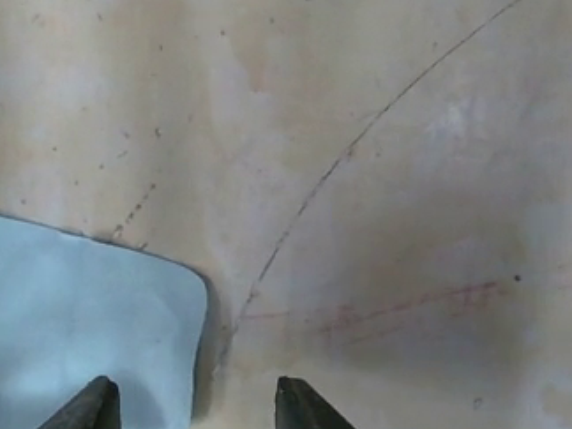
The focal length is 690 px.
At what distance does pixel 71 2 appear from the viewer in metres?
0.168

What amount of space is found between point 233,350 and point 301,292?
2.4 cm

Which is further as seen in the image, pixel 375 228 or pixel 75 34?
pixel 75 34

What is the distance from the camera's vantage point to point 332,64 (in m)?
0.145

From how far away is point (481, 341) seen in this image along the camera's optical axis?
0.461 ft

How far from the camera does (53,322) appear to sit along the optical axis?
184mm

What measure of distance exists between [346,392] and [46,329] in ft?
0.286

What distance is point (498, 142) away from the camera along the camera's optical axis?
0.134 m

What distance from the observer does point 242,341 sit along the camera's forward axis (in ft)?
0.534

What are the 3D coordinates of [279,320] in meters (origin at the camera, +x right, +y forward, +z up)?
(-0.002, 0.158, -0.024)

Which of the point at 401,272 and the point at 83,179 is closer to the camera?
the point at 401,272

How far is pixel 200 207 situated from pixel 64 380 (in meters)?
0.066

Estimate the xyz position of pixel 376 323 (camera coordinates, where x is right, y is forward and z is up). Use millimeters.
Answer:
(19, 149, -24)

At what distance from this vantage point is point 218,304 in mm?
164

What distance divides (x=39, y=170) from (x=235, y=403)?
3.14 inches

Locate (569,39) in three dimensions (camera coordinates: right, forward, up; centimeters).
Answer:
(4.8, 12.8, 3.0)

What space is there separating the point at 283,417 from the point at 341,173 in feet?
0.170

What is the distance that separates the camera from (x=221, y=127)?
0.157m

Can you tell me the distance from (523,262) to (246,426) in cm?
7.6

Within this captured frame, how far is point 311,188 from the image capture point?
150 mm

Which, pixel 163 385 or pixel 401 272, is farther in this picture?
pixel 163 385
